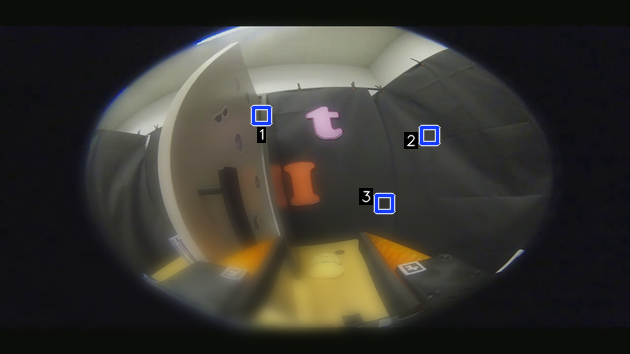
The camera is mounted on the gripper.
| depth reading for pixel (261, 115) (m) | 0.448 |
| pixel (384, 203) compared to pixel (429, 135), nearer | pixel (429, 135) |
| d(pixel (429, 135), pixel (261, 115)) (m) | 0.781 |
